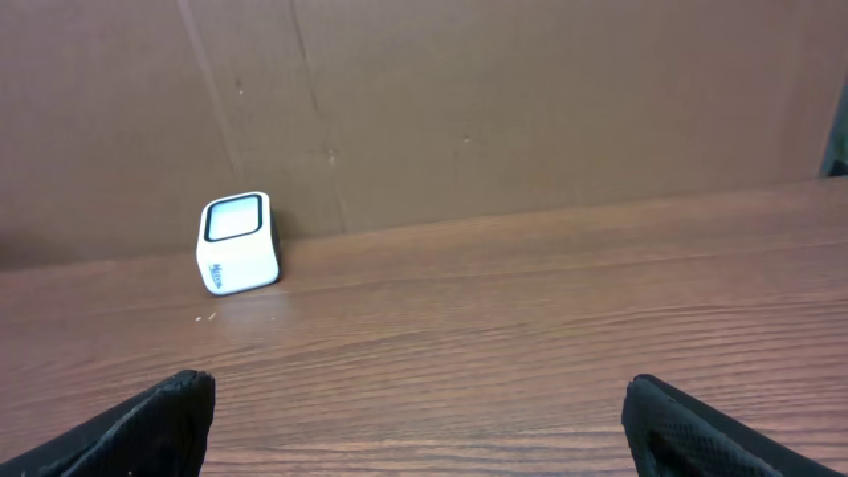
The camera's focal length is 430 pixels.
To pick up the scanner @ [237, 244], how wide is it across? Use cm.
9.2
